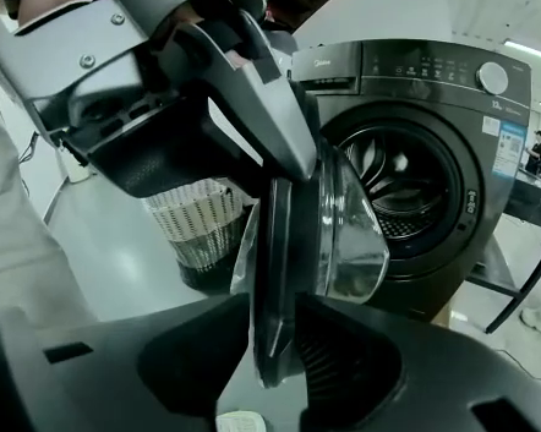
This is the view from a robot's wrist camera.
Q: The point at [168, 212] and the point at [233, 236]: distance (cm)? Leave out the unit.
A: 28.8
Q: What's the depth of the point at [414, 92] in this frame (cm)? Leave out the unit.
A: 27.9
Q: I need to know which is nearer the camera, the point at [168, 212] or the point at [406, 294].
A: point at [406, 294]
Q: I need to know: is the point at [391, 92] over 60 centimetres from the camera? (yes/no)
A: no
